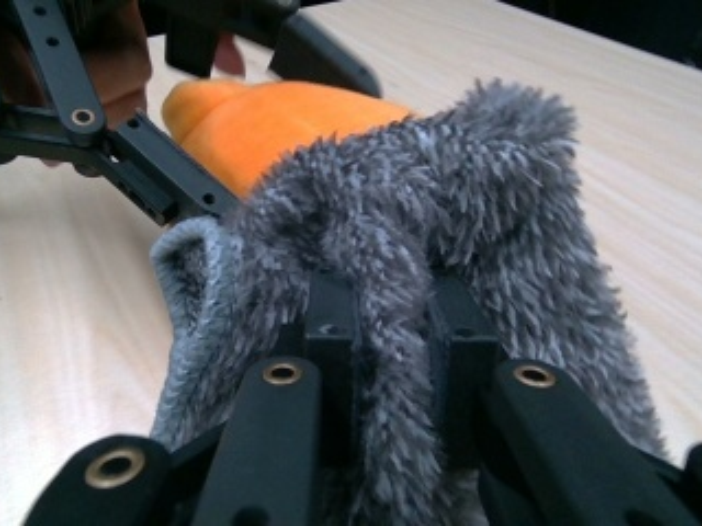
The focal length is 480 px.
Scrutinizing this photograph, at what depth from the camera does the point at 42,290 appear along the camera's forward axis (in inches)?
8.98

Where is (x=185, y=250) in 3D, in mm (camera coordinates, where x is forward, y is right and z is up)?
(110, -39, 3)

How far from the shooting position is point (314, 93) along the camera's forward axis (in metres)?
0.14

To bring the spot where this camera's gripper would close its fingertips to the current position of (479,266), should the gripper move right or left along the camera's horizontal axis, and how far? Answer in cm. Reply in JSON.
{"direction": "right", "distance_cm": 2.1}

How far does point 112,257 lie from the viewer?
0.809 feet

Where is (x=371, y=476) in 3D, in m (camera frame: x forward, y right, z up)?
(0.075, 0.003, -0.033)

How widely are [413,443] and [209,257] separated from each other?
0.05 meters

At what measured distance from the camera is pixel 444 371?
7.6cm

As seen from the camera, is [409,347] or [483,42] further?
[483,42]

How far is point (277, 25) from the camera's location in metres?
0.15

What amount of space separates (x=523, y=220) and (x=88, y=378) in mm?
184

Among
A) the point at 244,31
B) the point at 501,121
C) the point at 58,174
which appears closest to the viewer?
the point at 501,121

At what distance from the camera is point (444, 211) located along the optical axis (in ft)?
0.29

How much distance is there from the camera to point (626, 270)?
0.25 m

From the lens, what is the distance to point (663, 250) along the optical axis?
0.860 feet

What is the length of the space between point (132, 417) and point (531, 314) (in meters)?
0.16

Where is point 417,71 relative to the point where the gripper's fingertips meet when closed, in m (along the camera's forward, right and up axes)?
(0.319, 0.056, 0.180)

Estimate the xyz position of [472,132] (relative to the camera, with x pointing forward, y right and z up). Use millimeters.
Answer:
(92, 23, 25)

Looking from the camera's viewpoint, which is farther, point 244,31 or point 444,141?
point 244,31

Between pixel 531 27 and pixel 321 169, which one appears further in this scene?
pixel 531 27

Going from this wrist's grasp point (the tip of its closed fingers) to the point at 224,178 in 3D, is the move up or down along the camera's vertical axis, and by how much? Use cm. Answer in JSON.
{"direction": "up", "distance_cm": 3.1}

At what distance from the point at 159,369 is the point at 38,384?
4.9 centimetres

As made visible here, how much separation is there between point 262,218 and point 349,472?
0.05m

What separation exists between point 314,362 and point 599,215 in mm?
264

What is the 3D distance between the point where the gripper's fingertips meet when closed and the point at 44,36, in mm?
110

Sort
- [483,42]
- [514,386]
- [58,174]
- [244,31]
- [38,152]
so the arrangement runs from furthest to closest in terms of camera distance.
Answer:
[483,42] > [58,174] > [244,31] > [38,152] > [514,386]

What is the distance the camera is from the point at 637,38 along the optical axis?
4.749ft
